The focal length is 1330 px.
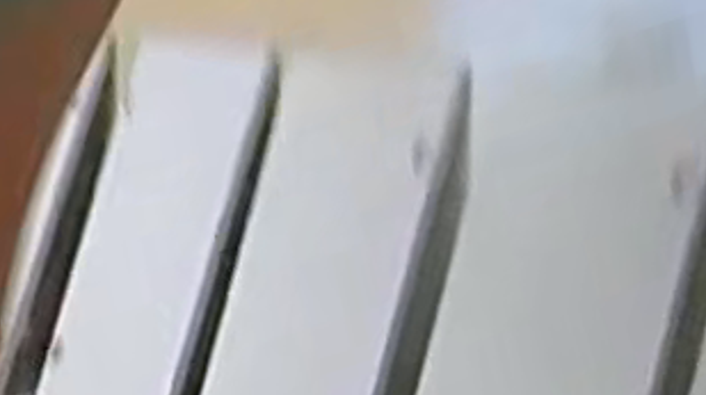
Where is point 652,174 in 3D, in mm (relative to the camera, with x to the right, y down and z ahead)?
(290, -23, 1271)

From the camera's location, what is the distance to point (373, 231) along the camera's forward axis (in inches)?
59.55

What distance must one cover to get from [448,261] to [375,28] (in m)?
0.308

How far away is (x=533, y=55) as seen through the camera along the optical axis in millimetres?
1431

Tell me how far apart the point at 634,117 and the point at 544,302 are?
0.209 m

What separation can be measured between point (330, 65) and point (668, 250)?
53.3cm

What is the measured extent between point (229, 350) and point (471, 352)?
312mm

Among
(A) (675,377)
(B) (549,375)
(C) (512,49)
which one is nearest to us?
(A) (675,377)

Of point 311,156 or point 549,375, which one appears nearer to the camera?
point 549,375

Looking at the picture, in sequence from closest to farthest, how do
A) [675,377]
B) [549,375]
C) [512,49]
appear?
[675,377] → [549,375] → [512,49]

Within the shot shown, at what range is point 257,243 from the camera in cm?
160.2

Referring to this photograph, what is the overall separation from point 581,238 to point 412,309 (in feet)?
0.731

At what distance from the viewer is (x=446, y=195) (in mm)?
1470

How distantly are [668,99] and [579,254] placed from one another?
17.9 centimetres

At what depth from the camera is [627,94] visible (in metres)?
1.326

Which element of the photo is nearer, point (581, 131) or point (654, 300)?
point (654, 300)

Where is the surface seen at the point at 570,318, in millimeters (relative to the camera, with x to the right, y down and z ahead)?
(216, 121, 1313)

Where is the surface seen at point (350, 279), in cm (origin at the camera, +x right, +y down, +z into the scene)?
(-0.2, 9.3, 151.1)

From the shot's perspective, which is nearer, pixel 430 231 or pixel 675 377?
pixel 675 377

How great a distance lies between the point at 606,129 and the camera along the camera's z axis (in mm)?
1331

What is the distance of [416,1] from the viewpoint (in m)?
1.545

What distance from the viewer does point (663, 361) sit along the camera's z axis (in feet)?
3.927

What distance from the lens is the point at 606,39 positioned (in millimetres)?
1366
